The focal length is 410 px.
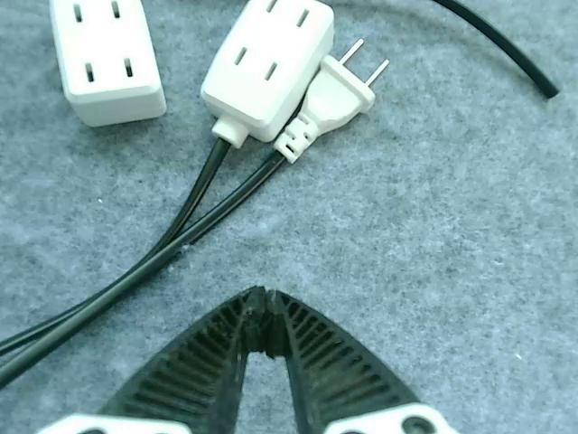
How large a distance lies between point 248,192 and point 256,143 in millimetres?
23

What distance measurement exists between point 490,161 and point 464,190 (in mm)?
18

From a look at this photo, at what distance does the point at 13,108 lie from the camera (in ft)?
0.520

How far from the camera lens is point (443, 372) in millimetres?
154

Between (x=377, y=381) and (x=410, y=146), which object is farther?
(x=410, y=146)

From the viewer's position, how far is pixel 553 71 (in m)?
0.186

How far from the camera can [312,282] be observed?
156 millimetres

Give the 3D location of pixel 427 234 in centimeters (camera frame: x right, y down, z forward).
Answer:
(5.1, 0.7, 16.4)

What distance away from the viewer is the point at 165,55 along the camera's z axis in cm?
16.9

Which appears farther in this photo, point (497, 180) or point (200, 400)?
point (497, 180)

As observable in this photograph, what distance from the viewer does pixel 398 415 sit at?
0.250 feet

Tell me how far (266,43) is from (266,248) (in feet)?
0.252

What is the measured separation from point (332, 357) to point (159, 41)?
0.475 feet

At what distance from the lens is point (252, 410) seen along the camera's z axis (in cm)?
14.8

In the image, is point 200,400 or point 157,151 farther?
point 157,151

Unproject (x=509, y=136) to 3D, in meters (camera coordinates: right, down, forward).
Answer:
(0.090, -0.035, 0.176)

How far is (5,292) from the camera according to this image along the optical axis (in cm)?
14.6

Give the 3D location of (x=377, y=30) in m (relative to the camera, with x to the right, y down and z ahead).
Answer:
(0.034, -0.082, 0.179)

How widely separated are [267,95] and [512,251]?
0.380 feet

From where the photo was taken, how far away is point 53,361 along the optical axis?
0.471 ft

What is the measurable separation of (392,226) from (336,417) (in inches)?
3.68
